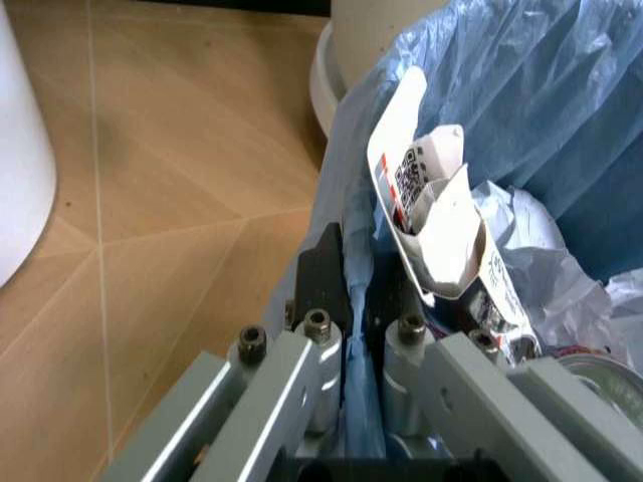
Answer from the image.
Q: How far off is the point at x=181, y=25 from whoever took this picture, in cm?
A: 66 cm
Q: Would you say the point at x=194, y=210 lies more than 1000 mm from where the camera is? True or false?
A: False
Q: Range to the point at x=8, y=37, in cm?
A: 34 cm
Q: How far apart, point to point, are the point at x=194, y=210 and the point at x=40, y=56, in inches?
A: 13 in
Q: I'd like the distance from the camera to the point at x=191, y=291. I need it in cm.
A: 44 cm
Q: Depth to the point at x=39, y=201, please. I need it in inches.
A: 16 in
